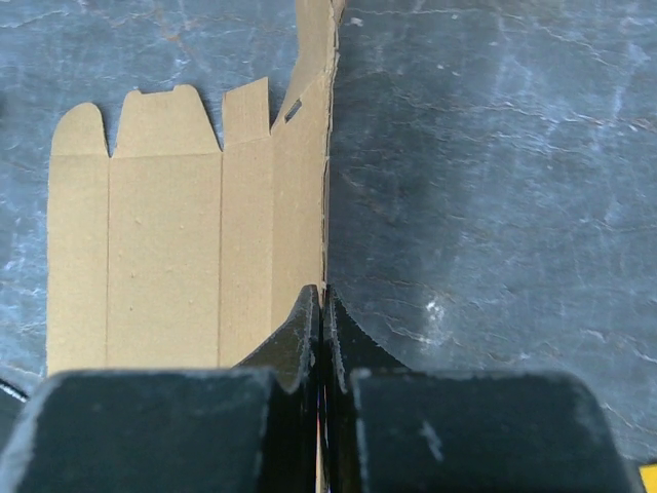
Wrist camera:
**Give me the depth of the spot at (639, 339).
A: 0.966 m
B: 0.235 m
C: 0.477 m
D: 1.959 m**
B

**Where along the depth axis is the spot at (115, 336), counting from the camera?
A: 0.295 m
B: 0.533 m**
A

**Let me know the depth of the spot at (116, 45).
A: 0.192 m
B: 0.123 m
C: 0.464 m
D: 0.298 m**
D

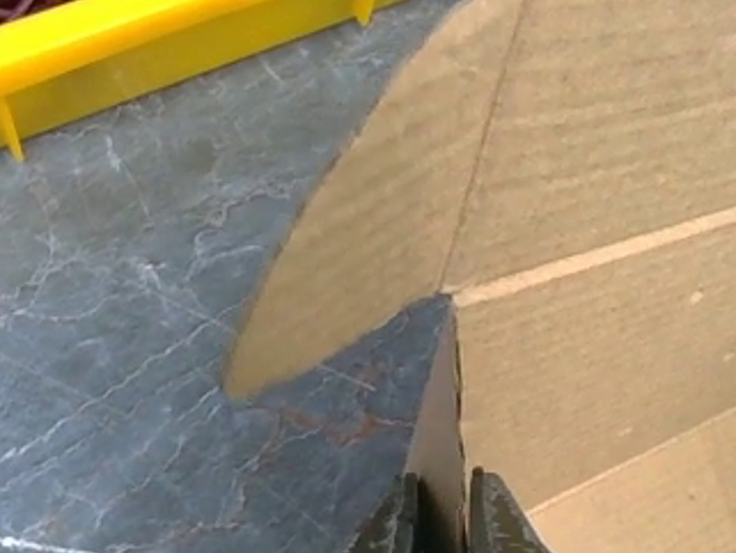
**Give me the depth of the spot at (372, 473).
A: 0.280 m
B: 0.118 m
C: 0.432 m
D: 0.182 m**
A

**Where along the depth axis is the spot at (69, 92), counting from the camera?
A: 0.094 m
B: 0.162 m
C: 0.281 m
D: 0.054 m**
C

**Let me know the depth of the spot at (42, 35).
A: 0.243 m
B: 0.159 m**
A

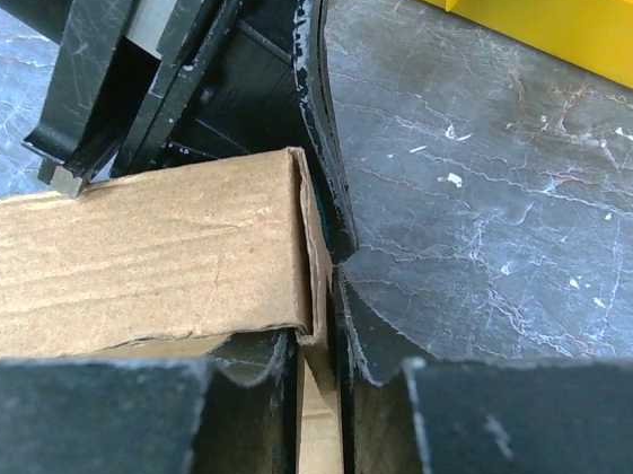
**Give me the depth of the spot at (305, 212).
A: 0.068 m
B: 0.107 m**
B

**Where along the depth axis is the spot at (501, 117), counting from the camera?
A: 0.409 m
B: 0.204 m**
B

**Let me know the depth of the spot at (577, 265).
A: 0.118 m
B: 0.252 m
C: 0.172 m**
C

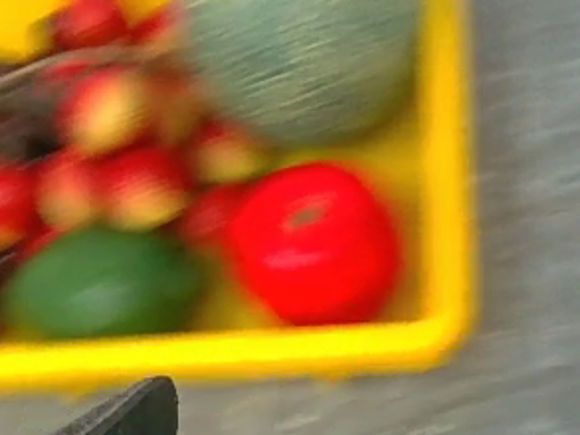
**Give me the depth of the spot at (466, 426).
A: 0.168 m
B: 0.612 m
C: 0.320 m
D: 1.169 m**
C

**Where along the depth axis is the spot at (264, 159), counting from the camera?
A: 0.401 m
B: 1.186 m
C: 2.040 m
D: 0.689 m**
A

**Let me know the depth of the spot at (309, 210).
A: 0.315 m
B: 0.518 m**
A

